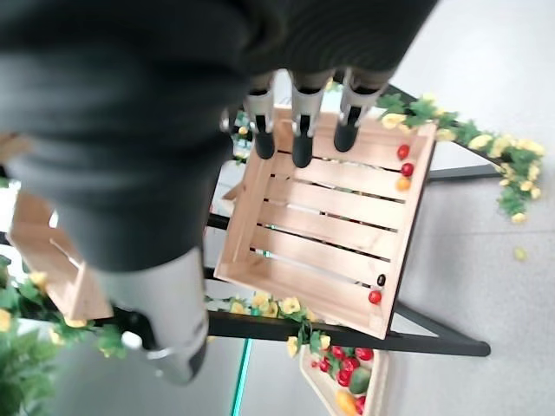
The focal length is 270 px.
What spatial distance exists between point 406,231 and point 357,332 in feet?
0.73

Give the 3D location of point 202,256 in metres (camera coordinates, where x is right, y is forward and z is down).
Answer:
(-0.022, 0.096, 0.012)

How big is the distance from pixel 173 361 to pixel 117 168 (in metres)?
0.09

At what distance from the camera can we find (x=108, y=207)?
6.6 centimetres

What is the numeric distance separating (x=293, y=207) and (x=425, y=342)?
1.356 feet

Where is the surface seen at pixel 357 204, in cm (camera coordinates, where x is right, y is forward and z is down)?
(21.1, 62.0, -3.9)

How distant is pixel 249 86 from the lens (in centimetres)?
7.0

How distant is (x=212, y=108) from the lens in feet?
0.20

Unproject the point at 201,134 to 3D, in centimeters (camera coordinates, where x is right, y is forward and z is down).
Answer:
(-1.5, 6.4, -2.1)

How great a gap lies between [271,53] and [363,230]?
57.9 cm

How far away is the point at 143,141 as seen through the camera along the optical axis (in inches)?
2.30

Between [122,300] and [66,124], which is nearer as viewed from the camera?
[66,124]

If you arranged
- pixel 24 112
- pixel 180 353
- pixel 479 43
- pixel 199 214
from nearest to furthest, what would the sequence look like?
pixel 24 112 < pixel 199 214 < pixel 180 353 < pixel 479 43

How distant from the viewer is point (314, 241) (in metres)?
0.64

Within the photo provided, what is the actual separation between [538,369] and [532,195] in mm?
365

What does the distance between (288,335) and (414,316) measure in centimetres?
48.7

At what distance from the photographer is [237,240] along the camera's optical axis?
649 mm

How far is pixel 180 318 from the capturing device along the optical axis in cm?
9.9

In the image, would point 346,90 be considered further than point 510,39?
No

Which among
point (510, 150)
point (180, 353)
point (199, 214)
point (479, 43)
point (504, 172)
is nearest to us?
point (199, 214)

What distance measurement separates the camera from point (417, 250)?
83.6cm

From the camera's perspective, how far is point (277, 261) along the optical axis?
0.67m

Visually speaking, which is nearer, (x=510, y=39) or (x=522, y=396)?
(x=522, y=396)
